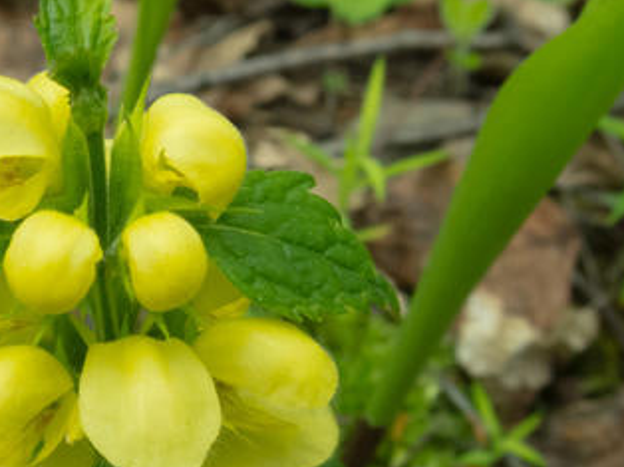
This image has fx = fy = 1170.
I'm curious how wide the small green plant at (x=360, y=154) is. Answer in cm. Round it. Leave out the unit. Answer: 3
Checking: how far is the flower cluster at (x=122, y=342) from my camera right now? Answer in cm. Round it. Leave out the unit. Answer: 12
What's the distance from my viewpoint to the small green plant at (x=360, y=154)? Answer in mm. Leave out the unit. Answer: 199
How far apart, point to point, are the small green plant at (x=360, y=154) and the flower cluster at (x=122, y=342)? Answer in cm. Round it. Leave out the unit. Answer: 10
